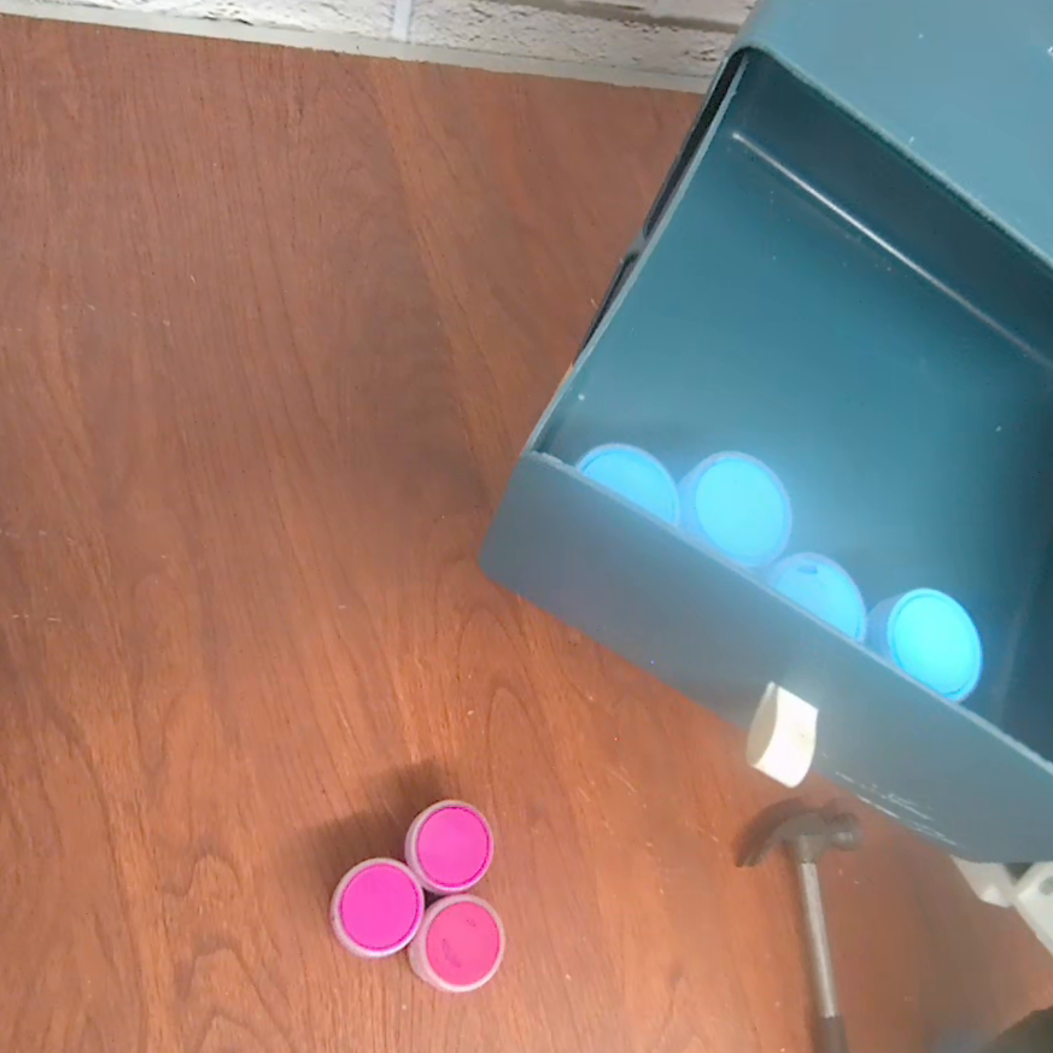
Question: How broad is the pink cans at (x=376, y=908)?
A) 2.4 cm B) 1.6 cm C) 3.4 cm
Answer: C

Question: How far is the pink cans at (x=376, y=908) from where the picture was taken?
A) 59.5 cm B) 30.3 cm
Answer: B

